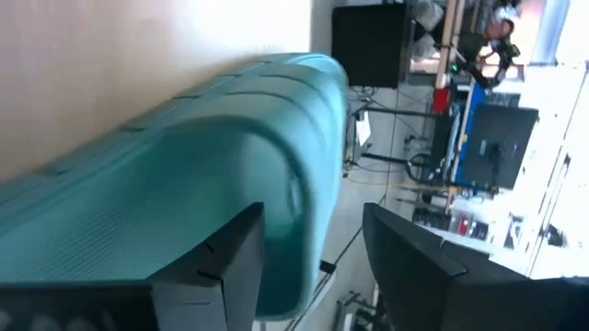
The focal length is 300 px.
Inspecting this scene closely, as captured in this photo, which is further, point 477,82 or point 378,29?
point 477,82

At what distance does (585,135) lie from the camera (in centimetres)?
359.6

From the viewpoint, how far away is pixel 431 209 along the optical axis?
5196 millimetres

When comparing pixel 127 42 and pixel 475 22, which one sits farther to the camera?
pixel 475 22

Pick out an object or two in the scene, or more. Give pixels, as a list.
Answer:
- slide (185, 185)

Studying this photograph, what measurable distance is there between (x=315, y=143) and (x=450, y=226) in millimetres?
5474

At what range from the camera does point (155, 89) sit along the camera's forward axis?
11.7cm

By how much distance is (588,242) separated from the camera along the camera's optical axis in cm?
384.4

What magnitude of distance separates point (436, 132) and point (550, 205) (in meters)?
2.680

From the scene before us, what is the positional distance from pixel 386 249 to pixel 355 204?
3615 millimetres

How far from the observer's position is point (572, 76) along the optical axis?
349.6cm

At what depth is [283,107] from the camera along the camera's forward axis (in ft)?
0.378

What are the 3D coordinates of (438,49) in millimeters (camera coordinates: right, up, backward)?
(1251, 975, -2555)

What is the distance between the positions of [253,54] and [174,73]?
5.3 cm

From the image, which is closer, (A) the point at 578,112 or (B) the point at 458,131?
(B) the point at 458,131

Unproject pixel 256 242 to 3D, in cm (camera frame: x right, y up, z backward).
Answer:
(-1.0, -2.2, -8.5)

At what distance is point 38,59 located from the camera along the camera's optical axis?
8.5 cm

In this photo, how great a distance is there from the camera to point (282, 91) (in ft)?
0.416
